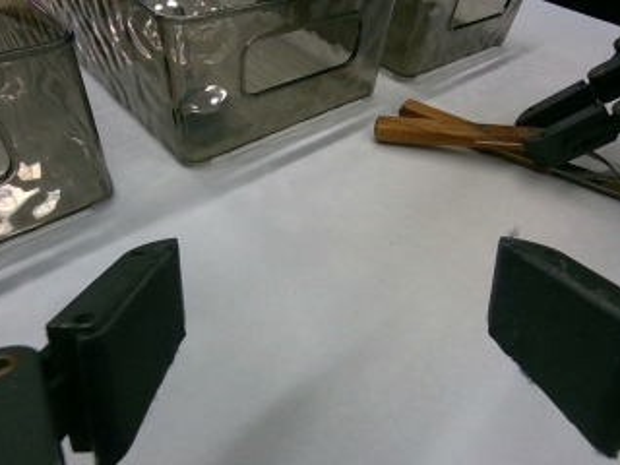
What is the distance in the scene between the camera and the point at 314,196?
21.9cm

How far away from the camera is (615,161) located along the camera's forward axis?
0.270 m

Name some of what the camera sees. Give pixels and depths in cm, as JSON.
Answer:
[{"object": "handles", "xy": [436, 128], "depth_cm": 25.0}, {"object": "table", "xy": [340, 262], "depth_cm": 19.0}]

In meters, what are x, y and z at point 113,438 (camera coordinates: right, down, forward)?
(-0.032, 0.033, 0.067)

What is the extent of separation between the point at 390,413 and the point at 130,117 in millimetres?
216

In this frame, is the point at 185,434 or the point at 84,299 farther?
the point at 185,434

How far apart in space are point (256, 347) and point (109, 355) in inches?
3.85

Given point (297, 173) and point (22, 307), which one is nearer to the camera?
point (22, 307)

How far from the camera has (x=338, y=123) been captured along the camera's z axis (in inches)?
10.58

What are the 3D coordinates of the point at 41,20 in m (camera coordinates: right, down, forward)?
(-0.109, -0.087, 0.169)

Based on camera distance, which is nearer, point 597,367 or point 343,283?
point 597,367

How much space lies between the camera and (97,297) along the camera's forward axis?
7.1cm

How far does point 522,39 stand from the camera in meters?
0.402

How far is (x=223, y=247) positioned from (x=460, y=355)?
0.109 m

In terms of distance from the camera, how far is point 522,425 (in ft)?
0.485

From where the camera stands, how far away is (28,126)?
15.3 centimetres

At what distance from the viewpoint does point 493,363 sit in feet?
0.537
